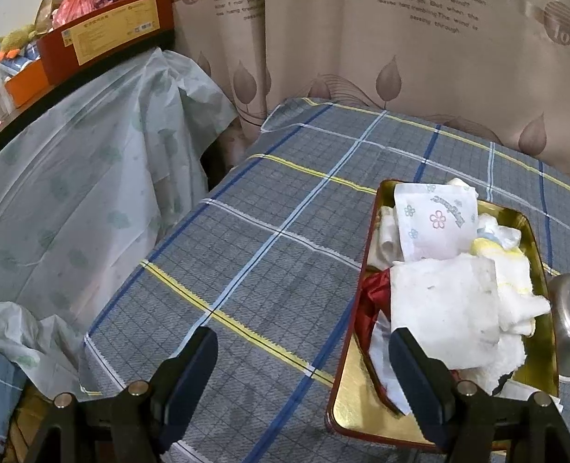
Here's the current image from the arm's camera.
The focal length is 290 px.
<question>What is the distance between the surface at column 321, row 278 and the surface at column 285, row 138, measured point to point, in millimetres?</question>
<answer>I'd say 260 millimetres.</answer>
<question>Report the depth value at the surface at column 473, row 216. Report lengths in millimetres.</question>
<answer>Roughly 201 millimetres.</answer>
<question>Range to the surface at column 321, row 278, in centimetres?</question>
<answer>Looks like 25.8 centimetres.</answer>
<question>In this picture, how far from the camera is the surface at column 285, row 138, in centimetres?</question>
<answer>43.2 centimetres from the camera.</answer>
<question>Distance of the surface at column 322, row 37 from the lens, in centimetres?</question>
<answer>43.7 centimetres from the camera.</answer>
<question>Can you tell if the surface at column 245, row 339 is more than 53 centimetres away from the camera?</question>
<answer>nope</answer>
